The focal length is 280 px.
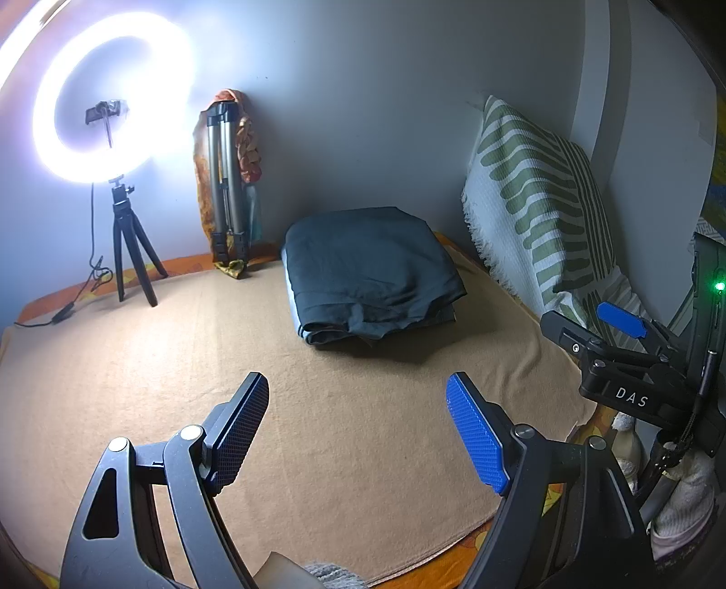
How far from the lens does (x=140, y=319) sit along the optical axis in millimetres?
364

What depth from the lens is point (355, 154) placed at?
54.5cm

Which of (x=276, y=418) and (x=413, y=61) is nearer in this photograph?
(x=276, y=418)

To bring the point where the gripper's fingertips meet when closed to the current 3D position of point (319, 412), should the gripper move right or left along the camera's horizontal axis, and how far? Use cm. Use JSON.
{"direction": "left", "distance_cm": 4.4}

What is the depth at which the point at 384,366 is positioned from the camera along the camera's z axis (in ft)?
1.219

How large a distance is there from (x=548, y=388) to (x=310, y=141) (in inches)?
25.01

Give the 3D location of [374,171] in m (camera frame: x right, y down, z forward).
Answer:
(0.036, -0.288, 0.588)

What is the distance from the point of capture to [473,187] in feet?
2.073

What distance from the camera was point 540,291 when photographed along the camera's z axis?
53.6 centimetres

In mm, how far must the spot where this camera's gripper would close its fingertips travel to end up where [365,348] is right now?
263

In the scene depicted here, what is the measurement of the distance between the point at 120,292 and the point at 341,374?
0.442 meters

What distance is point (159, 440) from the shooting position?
22.7 cm

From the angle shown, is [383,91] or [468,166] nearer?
[383,91]

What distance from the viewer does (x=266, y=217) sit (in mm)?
560

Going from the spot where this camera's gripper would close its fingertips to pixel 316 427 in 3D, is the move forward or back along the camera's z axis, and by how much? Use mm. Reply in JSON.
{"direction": "forward", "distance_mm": 154}

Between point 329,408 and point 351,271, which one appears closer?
point 329,408

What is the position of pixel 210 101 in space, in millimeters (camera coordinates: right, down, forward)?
(-268, -357, 357)

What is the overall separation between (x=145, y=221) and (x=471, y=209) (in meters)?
0.758

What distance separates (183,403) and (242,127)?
0.431 m

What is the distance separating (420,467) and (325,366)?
0.577ft

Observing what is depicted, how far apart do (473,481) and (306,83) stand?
68.4cm

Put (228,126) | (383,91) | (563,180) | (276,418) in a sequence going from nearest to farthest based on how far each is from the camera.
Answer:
1. (276,418)
2. (228,126)
3. (383,91)
4. (563,180)

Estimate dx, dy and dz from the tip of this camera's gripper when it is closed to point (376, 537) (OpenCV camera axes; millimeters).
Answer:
(18, 194, 62)

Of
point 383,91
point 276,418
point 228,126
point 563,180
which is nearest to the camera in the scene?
point 276,418

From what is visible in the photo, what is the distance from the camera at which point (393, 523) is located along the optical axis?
207mm

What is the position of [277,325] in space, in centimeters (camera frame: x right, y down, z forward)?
(-12.0, 3.9, 40.1)

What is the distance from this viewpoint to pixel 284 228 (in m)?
0.595
